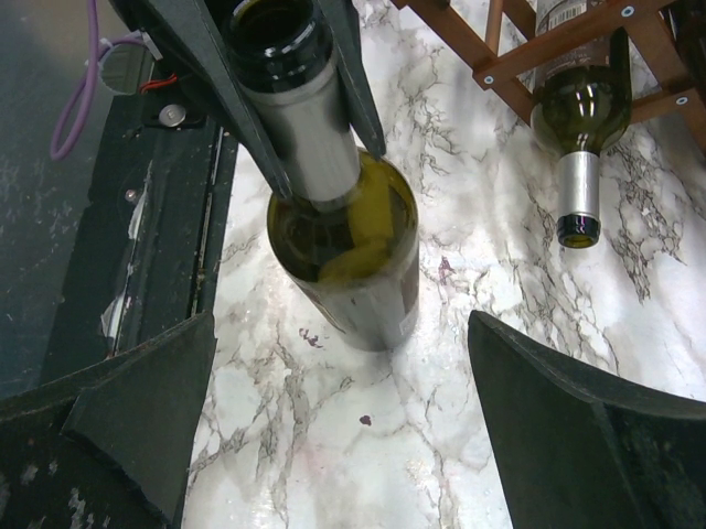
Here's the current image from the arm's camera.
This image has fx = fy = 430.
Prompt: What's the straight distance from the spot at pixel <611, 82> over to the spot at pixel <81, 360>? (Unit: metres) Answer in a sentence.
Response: Measured in 3D, the distance from the spot at pixel <611, 82> to the spot at pixel <81, 360> is 0.494 metres.

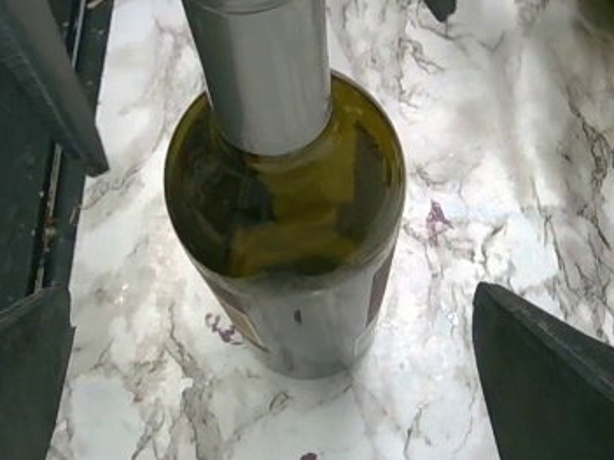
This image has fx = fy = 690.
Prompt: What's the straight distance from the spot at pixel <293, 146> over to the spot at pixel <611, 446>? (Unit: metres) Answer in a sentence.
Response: Measured in 3D, the distance from the spot at pixel <293, 146> to the spot at pixel <611, 446> is 0.098 metres.

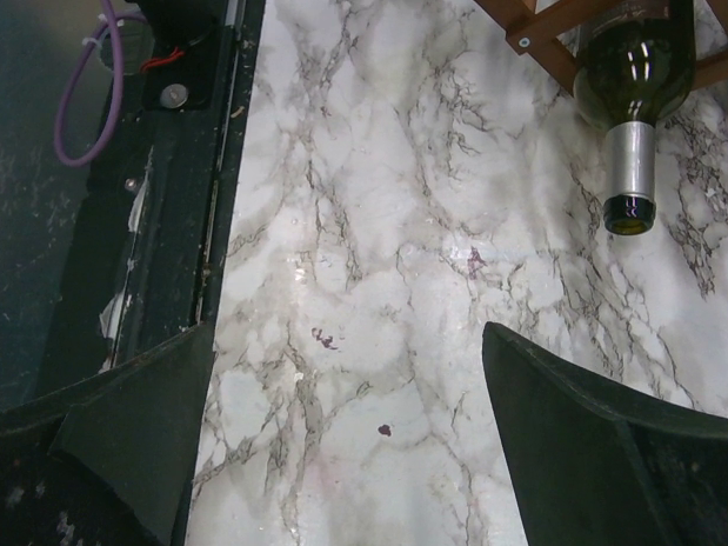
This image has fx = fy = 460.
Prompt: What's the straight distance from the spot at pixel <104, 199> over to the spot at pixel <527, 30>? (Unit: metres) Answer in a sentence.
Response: Measured in 3D, the distance from the spot at pixel <104, 199> to the spot at pixel <527, 30> is 0.389 metres.

